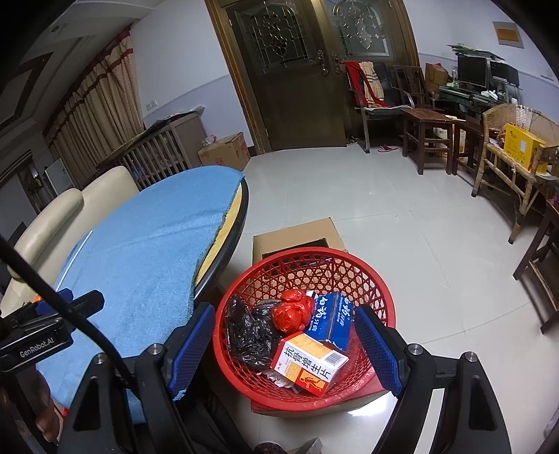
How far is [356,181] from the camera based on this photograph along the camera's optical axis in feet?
5.096

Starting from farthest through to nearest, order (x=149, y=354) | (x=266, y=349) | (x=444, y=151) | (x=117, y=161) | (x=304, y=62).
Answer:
(x=117, y=161) → (x=304, y=62) → (x=444, y=151) → (x=266, y=349) → (x=149, y=354)

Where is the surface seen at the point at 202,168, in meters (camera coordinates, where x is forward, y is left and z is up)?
(0.706, 0.293, 0.276)

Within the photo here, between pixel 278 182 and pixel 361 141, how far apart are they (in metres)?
1.075

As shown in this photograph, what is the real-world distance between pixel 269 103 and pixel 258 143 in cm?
52.8

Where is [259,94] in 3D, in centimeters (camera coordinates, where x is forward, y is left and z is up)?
(205.0, 27.8, 174.9)

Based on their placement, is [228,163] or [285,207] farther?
[228,163]

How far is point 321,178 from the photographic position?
5.593ft

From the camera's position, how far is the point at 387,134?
6.701 ft

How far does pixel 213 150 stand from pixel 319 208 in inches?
57.24

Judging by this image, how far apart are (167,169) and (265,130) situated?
125.5 cm

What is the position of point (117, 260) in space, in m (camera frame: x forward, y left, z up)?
(0.400, 0.395, -0.038)

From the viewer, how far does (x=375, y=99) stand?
5.417 feet

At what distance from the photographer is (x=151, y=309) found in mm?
262

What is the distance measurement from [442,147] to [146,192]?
212.1 centimetres

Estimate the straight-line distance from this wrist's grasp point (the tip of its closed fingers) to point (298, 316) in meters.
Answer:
0.173

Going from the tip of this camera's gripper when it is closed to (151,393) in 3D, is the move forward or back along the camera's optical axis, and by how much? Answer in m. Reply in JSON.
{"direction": "back", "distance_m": 0.082}

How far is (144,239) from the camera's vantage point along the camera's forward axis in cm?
43.0

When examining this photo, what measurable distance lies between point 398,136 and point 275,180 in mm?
1583

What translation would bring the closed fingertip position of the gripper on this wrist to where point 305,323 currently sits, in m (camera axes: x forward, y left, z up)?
(0.165, -0.031, -0.078)

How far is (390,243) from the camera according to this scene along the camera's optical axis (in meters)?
1.023

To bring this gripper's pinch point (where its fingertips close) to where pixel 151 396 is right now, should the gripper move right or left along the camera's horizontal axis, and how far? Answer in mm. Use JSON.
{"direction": "left", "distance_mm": 44}

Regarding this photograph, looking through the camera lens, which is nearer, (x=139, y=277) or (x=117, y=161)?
(x=139, y=277)

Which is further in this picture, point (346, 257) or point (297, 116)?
point (297, 116)

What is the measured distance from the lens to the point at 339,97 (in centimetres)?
182.4

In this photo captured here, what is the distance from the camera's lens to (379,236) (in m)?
1.083

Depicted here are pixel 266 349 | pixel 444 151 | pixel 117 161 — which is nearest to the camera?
pixel 266 349
